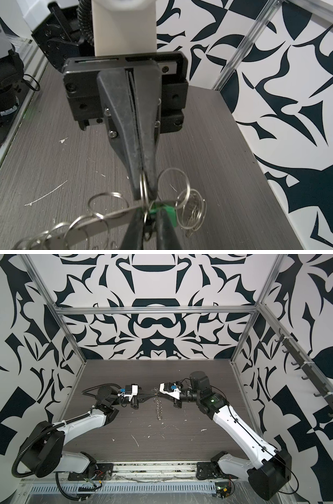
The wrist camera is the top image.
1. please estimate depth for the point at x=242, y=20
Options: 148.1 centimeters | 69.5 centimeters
69.5 centimeters
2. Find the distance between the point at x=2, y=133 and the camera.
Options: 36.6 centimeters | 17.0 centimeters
36.6 centimeters
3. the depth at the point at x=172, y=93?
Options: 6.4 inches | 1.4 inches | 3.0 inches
6.4 inches
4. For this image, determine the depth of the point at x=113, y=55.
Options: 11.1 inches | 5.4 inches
5.4 inches
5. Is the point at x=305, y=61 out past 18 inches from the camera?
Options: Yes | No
Yes
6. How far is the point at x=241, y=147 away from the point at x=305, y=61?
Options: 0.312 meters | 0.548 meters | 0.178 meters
0.312 meters
